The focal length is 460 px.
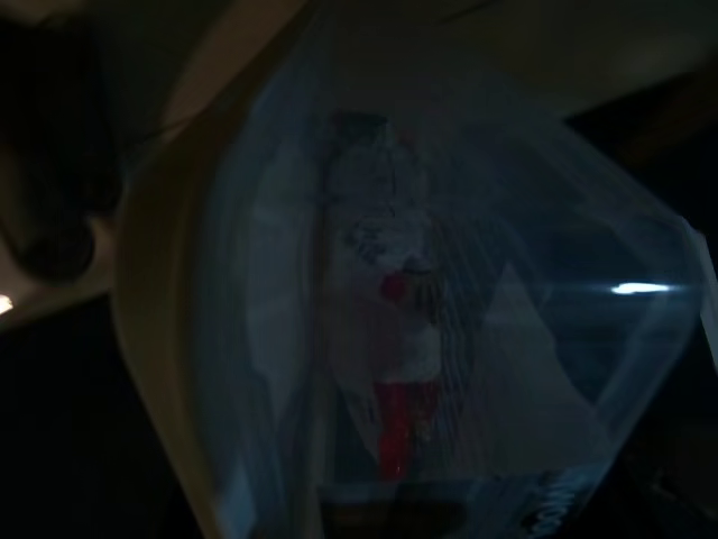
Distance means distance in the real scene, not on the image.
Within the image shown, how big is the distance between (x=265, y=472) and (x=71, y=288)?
1.952 feet

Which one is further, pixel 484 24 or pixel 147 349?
pixel 484 24

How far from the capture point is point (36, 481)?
0.595 metres

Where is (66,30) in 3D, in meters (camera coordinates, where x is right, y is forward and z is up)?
(-0.344, 0.526, 0.275)

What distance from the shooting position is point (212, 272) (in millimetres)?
107

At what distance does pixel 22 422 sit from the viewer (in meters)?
0.593

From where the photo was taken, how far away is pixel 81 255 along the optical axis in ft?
1.761

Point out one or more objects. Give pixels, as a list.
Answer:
- clear plastic bag [426, 326]

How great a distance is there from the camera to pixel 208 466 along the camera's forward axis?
0.085 m

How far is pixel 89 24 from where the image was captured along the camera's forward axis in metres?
0.564

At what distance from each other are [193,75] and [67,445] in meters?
0.505

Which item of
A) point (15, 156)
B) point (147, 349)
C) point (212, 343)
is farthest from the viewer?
point (15, 156)

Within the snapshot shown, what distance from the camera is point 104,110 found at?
55.6 centimetres

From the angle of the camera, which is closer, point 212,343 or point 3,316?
point 212,343

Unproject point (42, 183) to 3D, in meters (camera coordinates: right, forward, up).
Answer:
(-0.352, 0.495, 0.093)

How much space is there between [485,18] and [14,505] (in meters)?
0.878

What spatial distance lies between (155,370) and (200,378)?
13mm

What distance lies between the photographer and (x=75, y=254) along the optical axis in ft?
1.735
